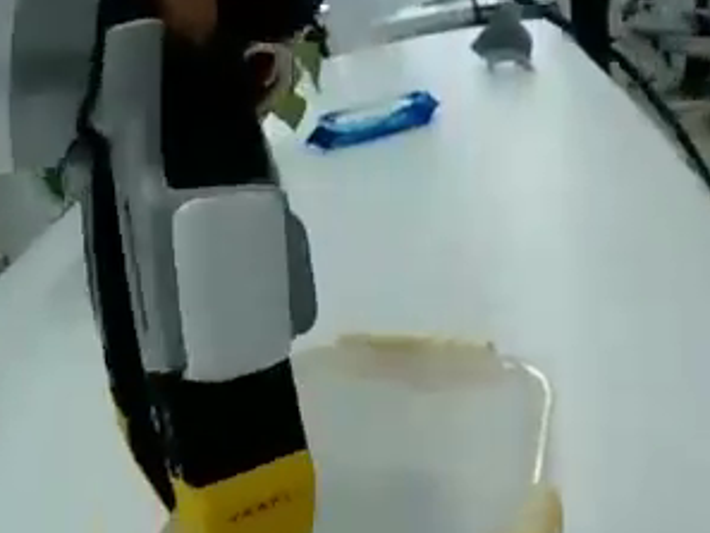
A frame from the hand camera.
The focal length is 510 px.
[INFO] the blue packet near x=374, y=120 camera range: 667 millimeters.
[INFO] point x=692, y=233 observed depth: 315 millimeters.
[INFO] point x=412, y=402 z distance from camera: 259 millimeters.
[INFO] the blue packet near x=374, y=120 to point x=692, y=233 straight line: 445 millimeters.
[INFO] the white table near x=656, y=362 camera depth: 230 millimeters.
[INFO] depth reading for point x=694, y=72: 2546 millimeters.
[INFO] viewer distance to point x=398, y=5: 4371 millimeters.
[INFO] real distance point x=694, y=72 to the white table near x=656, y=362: 3324 millimeters.
